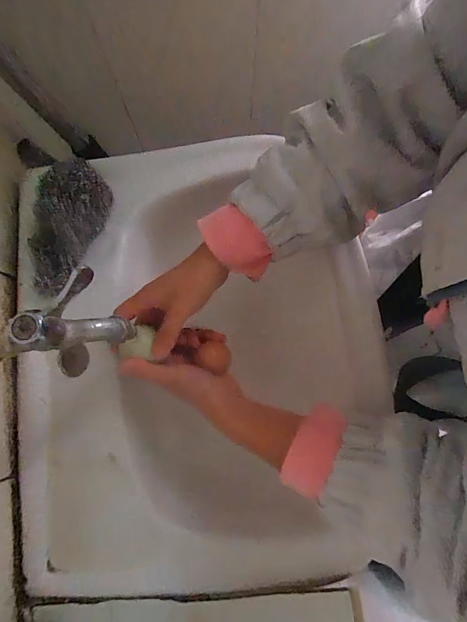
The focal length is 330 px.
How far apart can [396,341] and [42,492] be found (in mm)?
409

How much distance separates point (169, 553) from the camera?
319 millimetres

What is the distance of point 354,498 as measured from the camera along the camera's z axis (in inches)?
9.13

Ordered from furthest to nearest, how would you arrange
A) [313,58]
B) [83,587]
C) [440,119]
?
1. [313,58]
2. [83,587]
3. [440,119]

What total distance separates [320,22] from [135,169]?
0.307 meters

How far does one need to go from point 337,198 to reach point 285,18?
0.300m

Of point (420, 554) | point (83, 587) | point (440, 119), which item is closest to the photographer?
point (420, 554)

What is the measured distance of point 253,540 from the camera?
0.328m

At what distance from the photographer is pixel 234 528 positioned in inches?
13.07

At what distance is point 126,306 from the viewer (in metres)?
0.330

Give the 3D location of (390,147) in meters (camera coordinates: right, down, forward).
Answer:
(0.117, -0.123, 0.248)

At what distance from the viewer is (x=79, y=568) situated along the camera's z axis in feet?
1.028

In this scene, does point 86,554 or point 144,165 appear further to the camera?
point 144,165

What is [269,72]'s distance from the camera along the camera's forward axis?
48.6cm

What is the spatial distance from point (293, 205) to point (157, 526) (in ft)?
1.084

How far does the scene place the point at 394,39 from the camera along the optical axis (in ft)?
0.740

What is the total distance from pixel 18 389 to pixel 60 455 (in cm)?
7.9

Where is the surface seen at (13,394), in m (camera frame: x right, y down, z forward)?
(-0.219, 0.083, 0.330)

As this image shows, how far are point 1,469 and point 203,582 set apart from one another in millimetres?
212

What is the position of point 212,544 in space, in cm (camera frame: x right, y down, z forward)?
(-2.0, 22.8, 32.4)

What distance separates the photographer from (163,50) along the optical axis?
438 mm

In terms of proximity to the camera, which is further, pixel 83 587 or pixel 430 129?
pixel 83 587
